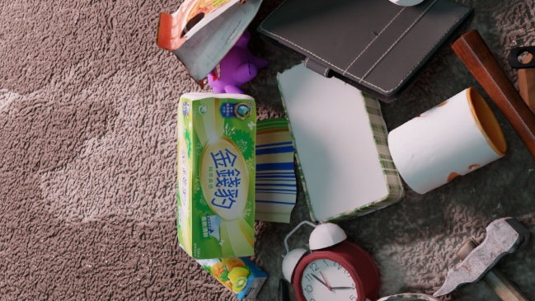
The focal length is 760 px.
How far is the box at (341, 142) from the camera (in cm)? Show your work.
Edges: (300, 64), (341, 221)
Actual span ≈ 19.6 cm
Span in the image = √((341 − 300)² + (221 − 64)²) = 162 px
Depth = focal length × actual span / span in the image = 760 × 19.6 / 162 = 92.0 cm
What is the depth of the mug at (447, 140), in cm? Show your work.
Edges: (396, 169), (496, 118)
Actual span ≈ 12.3 cm
Span in the image = √((496 − 396)² + (169 − 118)²) = 112 px
Depth = focal length × actual span / span in the image = 760 × 12.3 / 112 = 83.5 cm
